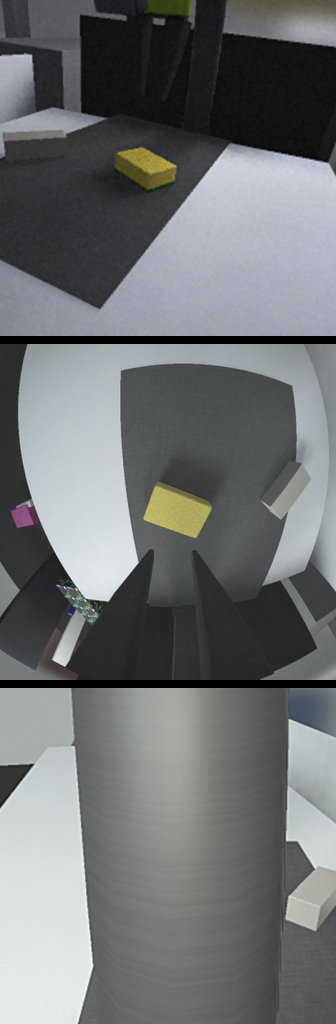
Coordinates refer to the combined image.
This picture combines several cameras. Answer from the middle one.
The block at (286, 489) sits 23 cm from the camera.
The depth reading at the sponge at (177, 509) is 26 cm.
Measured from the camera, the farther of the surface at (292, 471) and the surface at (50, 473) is the surface at (50, 473).
